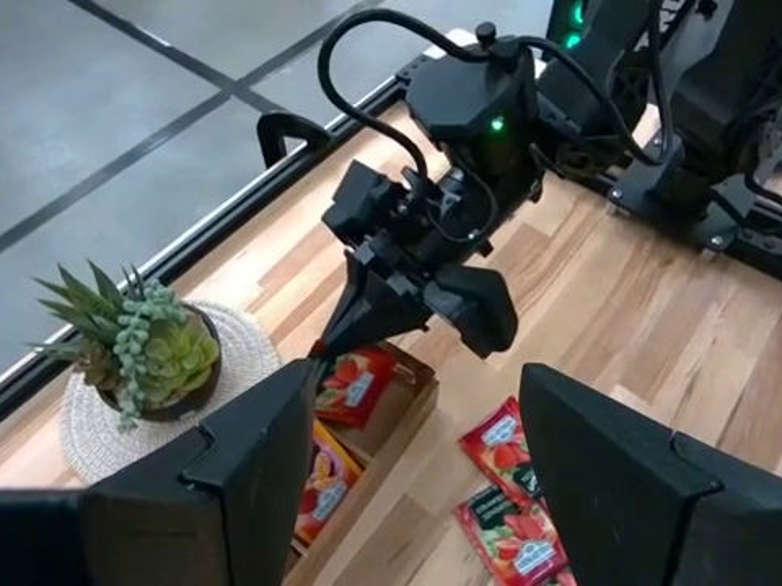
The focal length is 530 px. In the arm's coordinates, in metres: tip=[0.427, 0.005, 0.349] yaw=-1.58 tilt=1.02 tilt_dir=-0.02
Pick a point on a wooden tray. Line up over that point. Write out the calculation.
Wooden tray: pixel (378, 441)
Where the gripper would land: below the image
Offset right in the image ≈ -0.010 m
Offset up in the image ≈ 0.114 m
Image right, in the arm's axes = (cos(yaw), sin(yaw)) = (cos(-1.58), sin(-1.58)) = (-0.009, -1.000)
Image up, in the arm's axes = (-sin(yaw), cos(yaw)) = (1.000, -0.009)
Move = offset right * image right + offset up * image up = -0.010 * (-0.009, -1.000) + 0.114 * (1.000, -0.009) = (0.114, 0.009) m
New position = tip + move = (0.427, 0.005) + (0.114, 0.009) = (0.541, 0.014) m
Length of the move = sqrt(0.114^2 + 0.009^2) = 0.114 m
Lined up before the move (within 0.02 m)? 0.114 >= 0.02, so no
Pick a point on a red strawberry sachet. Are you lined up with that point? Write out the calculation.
Red strawberry sachet: pixel (512, 534)
Where the gripper would land: below the image
Offset right in the image ≈ 0.092 m
Offset up in the image ≈ 0.054 m
Image right, in the arm's axes = (cos(yaw), sin(yaw)) = (cos(-1.58), sin(-1.58)) = (-0.009, -1.000)
Image up, in the arm's axes = (-sin(yaw), cos(yaw)) = (1.000, -0.009)
Move = offset right * image right + offset up * image up = 0.092 * (-0.009, -1.000) + 0.054 * (1.000, -0.009) = (0.053, -0.092) m
New position = tip + move = (0.427, 0.005) + (0.053, -0.092) = (0.480, -0.087) m
Length of the move = sqrt(0.053^2 + (-0.092)^2) = 0.106 m
Lined up (within 0.02 m)? 0.106 >= 0.02, so no
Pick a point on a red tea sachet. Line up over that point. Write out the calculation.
Red tea sachet: pixel (494, 445)
Where the gripper would land: below the image
Offset right in the image ≈ 0.086 m
Offset up in the image ≈ 0.123 m
Image right, in the arm's axes = (cos(yaw), sin(yaw)) = (cos(-1.58), sin(-1.58)) = (-0.009, -1.000)
Image up, in the arm's axes = (-sin(yaw), cos(yaw)) = (1.000, -0.009)
Move = offset right * image right + offset up * image up = 0.086 * (-0.009, -1.000) + 0.123 * (1.000, -0.009) = (0.122, -0.087) m
New position = tip + move = (0.427, 0.005) + (0.122, -0.087) = (0.549, -0.082) m
Length of the move = sqrt(0.122^2 + (-0.087)^2) = 0.150 m
Lined up before the move (within 0.02 m)? 0.150 >= 0.02, so no
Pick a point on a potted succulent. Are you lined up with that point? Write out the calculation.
Potted succulent: pixel (142, 352)
Where the gripper would land: below the image
Offset right in the image ≈ -0.186 m
Offset up in the image ≈ 0.159 m
Image right, in the arm's axes = (cos(yaw), sin(yaw)) = (cos(-1.58), sin(-1.58)) = (-0.009, -1.000)
Image up, in the arm's axes = (-sin(yaw), cos(yaw)) = (1.000, -0.009)
Move = offset right * image right + offset up * image up = -0.186 * (-0.009, -1.000) + 0.159 * (1.000, -0.009) = (0.161, 0.185) m
New position = tip + move = (0.427, 0.005) + (0.161, 0.185) = (0.588, 0.190) m
Length of the move = sqrt(0.161^2 + 0.185^2) = 0.245 m
Lined up (within 0.02 m)? 0.245 >= 0.02, so no
